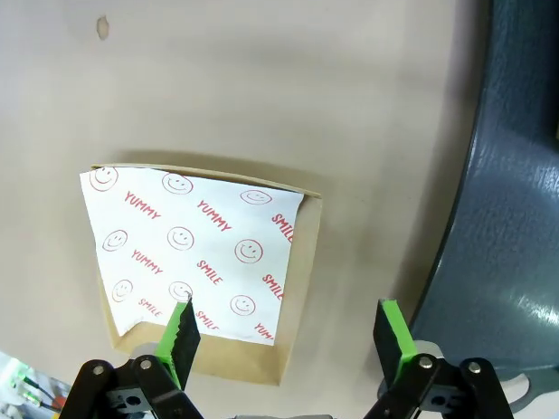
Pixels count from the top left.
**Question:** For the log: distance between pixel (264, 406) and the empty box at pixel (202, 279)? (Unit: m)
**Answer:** 0.146 meters.

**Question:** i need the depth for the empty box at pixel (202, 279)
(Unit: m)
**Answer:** 0.220 meters.

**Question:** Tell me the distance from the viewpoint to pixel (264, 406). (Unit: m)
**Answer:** 0.265 meters.

